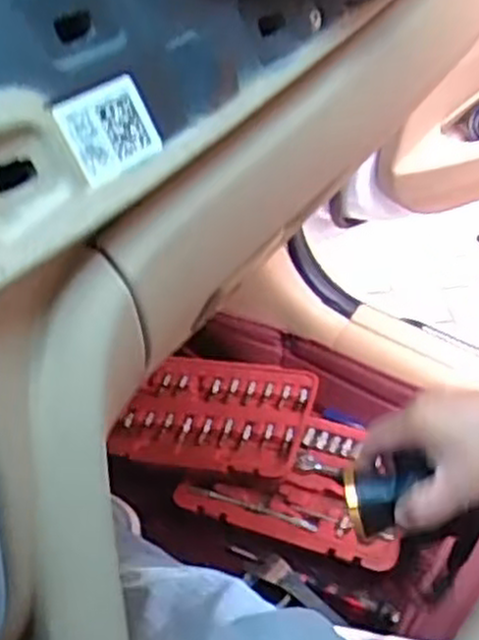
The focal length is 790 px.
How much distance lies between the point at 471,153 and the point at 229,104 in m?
0.781

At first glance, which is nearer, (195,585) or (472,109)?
(195,585)

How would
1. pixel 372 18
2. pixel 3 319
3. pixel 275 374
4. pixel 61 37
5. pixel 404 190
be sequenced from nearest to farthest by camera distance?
pixel 3 319, pixel 61 37, pixel 372 18, pixel 275 374, pixel 404 190

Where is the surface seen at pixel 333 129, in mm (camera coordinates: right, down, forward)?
(55, -110, 466)

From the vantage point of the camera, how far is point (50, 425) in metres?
0.322

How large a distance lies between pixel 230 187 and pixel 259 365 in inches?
24.42

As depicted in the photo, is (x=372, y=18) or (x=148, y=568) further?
(x=148, y=568)

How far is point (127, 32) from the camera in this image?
34.1cm

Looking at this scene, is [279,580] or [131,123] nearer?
[131,123]

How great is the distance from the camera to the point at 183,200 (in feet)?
1.154

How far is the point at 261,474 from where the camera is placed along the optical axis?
0.856m

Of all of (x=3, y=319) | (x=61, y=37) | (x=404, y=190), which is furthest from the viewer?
(x=404, y=190)

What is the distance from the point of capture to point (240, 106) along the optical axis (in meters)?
0.376

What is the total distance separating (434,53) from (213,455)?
49.4 centimetres

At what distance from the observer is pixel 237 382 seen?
3.224ft

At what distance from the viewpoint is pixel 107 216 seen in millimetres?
315

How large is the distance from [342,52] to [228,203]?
131 millimetres

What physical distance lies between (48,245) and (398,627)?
0.604 m

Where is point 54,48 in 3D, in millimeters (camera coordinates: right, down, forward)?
(-70, -103, 319)

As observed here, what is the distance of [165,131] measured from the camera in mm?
343

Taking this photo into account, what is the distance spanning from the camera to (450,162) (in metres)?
1.056

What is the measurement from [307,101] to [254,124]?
0.057 metres

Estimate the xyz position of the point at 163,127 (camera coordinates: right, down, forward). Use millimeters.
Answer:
(-31, -80, 342)
